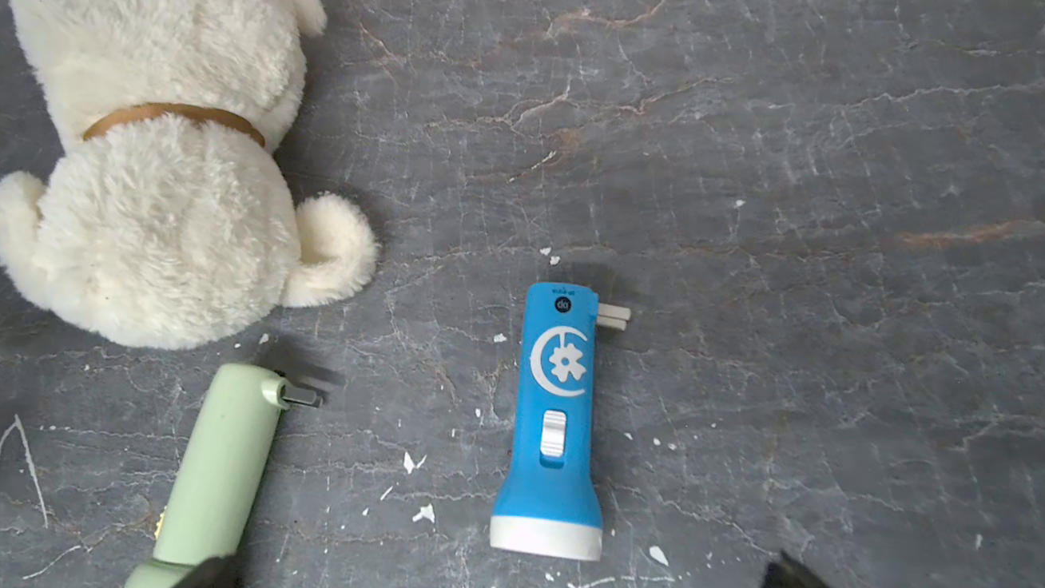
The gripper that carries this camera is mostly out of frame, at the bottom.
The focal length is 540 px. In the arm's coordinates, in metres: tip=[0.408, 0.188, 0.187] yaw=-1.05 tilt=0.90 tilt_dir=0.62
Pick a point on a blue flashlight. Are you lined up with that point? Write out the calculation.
Blue flashlight: pixel (554, 426)
Where the gripper would land if it went straight down: (550, 559)
Offset right in the image: about 0.003 m
Offset up in the image: about 0.049 m
Image right, in the arm's axes = (cos(yaw), sin(yaw)) = (cos(-1.05), sin(-1.05)) = (0.498, -0.867)
Image up, in the arm's axes = (-sin(yaw), cos(yaw)) = (0.867, 0.498)
Move = offset right * image right + offset up * image up = 0.003 * (0.498, -0.867) + 0.049 * (0.867, 0.498) = (0.044, 0.022) m
New position = tip + move = (0.408, 0.188) + (0.044, 0.022) = (0.452, 0.210) m
Distance to move = sqrt(0.044^2 + 0.022^2) = 0.049 m
Lined up (within 0.02 m)? 0.049 >= 0.02, so no
